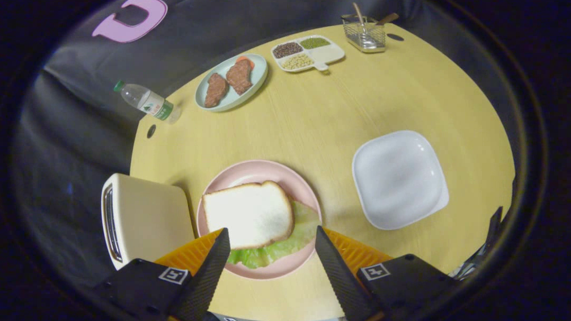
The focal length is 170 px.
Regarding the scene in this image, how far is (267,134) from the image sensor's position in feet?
1.020

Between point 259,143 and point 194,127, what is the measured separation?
0.205 meters

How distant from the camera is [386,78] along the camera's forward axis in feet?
0.895

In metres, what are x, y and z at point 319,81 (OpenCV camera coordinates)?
(0.071, -0.188, 0.320)

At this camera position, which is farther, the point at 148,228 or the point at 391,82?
the point at 391,82

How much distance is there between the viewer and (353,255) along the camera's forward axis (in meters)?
0.090

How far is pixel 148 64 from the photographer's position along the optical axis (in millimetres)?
410

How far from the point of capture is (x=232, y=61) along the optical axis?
407 millimetres

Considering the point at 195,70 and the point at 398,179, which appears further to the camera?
the point at 195,70

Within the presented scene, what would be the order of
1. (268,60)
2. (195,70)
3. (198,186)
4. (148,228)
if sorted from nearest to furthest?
(148,228)
(198,186)
(268,60)
(195,70)

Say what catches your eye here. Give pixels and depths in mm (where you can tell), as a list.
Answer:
- table (355,100): 278 mm
- pink plate (249,172): 281 mm
- wire basket (365,34)
- blue-green plate (259,74): 361 mm
- leafy greens (283,246): 218 mm
- water bottle (145,100)

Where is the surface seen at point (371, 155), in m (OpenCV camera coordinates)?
(0.125, -0.009, 0.231)

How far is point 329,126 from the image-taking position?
10.93 inches

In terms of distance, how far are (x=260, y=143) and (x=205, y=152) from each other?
0.429 feet

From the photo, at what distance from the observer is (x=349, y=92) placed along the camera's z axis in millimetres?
287

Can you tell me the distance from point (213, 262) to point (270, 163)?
0.187 meters

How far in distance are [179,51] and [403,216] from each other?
826 mm

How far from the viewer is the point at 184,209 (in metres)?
0.291
